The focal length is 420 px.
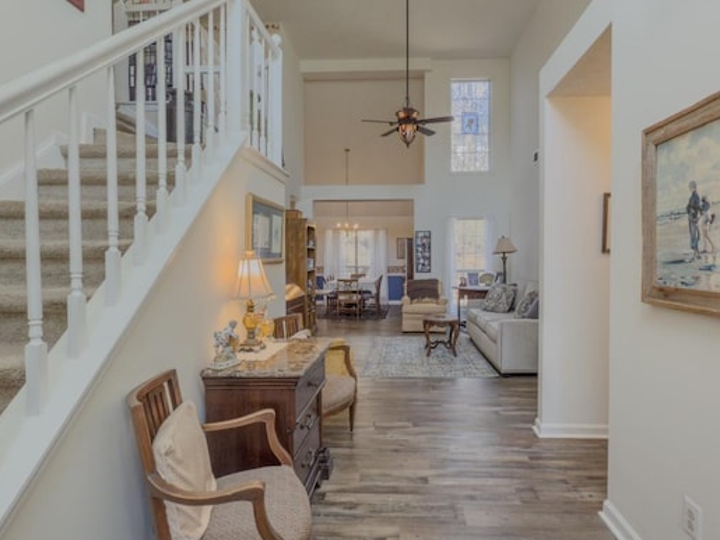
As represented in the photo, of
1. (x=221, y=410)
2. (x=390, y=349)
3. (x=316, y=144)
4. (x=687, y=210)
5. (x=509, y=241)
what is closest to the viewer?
(x=687, y=210)

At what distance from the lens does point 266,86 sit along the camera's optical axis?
123 inches

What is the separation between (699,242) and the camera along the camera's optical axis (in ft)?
4.64

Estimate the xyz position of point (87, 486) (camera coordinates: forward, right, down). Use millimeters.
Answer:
(1313, -809, 645)

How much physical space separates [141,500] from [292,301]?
448cm

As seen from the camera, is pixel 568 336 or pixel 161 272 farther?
pixel 568 336

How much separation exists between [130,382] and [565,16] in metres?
6.05

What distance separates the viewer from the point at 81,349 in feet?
4.29

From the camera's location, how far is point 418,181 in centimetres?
953

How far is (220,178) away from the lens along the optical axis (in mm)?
2111

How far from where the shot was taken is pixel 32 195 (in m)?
1.15

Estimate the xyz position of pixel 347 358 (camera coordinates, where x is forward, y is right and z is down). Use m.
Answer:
(3.33, -0.09, 0.70)

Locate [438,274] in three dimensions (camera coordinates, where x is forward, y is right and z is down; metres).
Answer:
(8.32, 1.58, 0.10)

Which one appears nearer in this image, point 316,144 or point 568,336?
point 568,336

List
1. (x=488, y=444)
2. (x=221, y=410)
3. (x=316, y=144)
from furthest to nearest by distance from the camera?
(x=316, y=144), (x=488, y=444), (x=221, y=410)

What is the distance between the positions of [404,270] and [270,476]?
11.1 metres

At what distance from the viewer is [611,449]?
2081 mm

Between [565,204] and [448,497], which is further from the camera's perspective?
[565,204]

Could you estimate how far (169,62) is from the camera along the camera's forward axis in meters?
4.40

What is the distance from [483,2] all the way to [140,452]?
689 centimetres

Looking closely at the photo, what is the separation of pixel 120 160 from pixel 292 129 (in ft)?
17.8

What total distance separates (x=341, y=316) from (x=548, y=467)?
6952mm

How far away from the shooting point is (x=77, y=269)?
1.30 meters
